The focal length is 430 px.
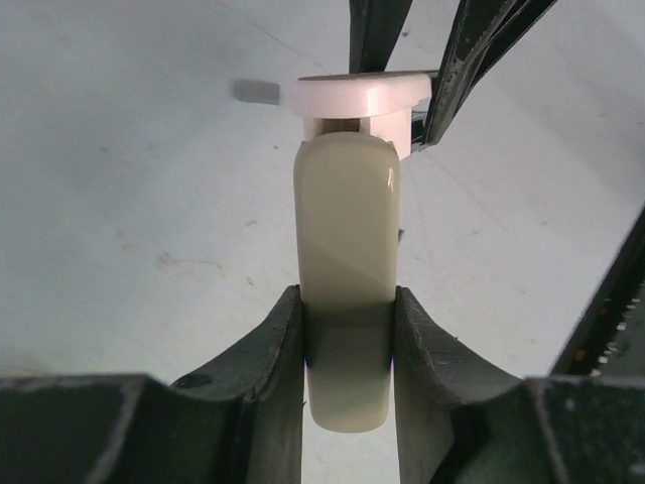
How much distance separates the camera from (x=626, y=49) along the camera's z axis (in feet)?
1.21

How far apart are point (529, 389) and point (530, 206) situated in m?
0.34

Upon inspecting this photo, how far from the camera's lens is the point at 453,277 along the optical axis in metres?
0.31

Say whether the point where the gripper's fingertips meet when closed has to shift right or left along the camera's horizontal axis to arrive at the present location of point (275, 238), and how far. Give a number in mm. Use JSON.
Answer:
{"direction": "left", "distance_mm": 40}

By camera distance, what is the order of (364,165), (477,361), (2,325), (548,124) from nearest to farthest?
1. (477,361)
2. (364,165)
3. (2,325)
4. (548,124)

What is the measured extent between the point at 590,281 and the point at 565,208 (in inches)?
2.50

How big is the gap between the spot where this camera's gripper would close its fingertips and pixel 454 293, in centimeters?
18.3

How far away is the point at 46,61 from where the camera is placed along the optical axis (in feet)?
0.88

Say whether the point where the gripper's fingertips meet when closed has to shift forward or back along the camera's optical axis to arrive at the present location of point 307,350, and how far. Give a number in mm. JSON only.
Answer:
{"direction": "back", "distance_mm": 41}

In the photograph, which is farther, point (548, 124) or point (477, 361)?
point (548, 124)

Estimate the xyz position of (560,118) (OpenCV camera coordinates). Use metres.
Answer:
(0.199, -0.103, 0.346)

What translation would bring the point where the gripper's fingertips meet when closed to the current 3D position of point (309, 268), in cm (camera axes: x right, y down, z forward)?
(-1.3, -1.1, -3.0)

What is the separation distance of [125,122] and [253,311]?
140mm

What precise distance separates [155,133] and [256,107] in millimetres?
66

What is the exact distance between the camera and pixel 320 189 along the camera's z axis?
110 millimetres

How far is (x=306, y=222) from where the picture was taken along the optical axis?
0.374 ft

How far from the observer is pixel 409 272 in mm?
303

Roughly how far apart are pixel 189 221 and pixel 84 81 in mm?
105

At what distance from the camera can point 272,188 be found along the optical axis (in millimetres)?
289

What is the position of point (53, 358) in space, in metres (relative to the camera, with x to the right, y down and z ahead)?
(-0.150, 0.065, 0.253)

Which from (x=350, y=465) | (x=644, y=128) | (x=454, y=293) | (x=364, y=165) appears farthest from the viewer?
(x=644, y=128)

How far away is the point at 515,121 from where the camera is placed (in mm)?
336

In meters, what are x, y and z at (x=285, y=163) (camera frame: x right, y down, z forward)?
(-0.024, -0.052, 0.293)

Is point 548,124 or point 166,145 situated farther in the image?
point 548,124

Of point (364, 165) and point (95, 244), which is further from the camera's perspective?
point (95, 244)

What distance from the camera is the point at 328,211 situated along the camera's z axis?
0.11 metres

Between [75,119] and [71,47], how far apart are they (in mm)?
45
